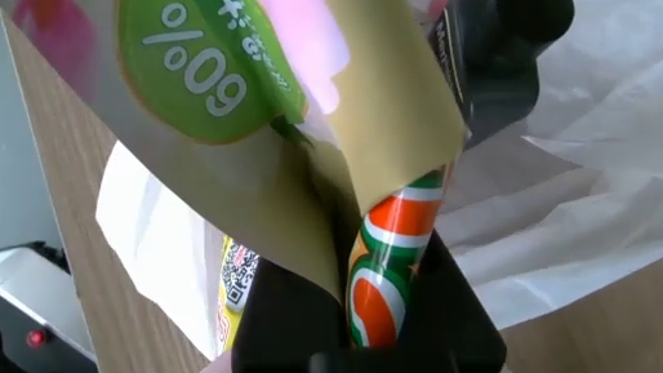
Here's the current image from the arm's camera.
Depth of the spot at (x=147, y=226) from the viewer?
In this image, the depth of the spot at (x=147, y=226) is roughly 20.8 cm.

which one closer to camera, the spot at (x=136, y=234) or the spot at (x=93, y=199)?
Comparing the spot at (x=136, y=234) with the spot at (x=93, y=199), the nearer to the camera is the spot at (x=136, y=234).

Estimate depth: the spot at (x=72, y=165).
In this image, the depth of the spot at (x=72, y=165) is roughly 28.7 cm.

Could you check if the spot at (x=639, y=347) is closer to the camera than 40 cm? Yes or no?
yes

